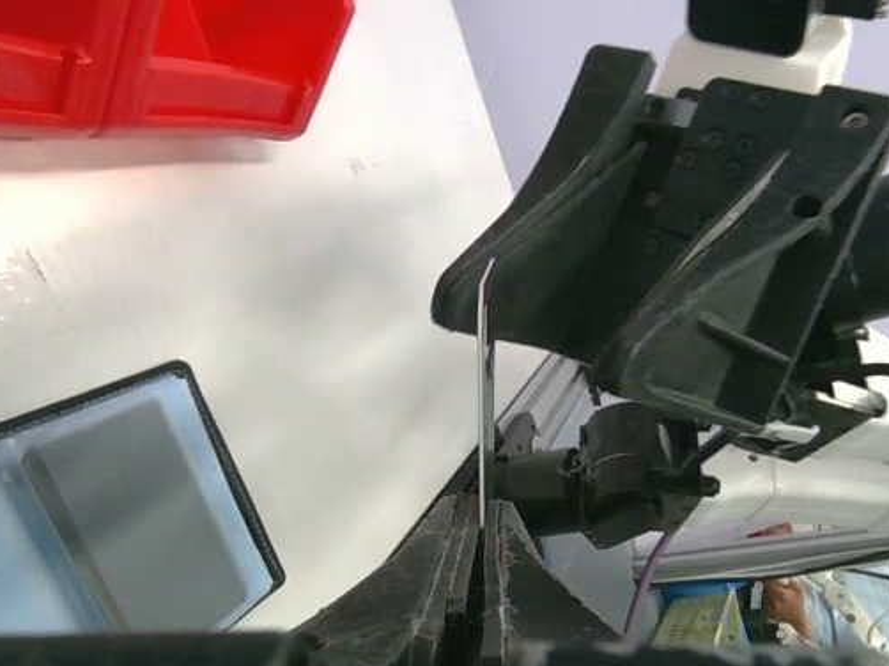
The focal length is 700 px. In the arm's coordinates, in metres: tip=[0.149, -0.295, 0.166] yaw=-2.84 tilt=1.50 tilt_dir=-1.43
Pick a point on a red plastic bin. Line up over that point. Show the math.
Red plastic bin: pixel (22, 66)
Going straight down, the gripper lands at: (43, 586)
Error right in the image ≈ -0.075 m
Error up in the image ≈ 0.127 m
Image right, in the arm's axes = (cos(yaw), sin(yaw)) = (cos(-2.84), sin(-2.84)) = (-0.955, -0.297)
Image up, in the arm's axes = (-sin(yaw), cos(yaw)) = (0.297, -0.955)
Move = error right × image right + error up × image up = -0.075 × (-0.955, -0.297) + 0.127 × (0.297, -0.955) = (0.109, -0.099) m
Goal = tip + move = (0.149, -0.295) + (0.109, -0.099) = (0.258, -0.394) m
Length of the move = √(0.109² + (-0.099)²) = 0.147 m
Lined up before the move (within 0.02 m)? 0.147 ≥ 0.02, so no
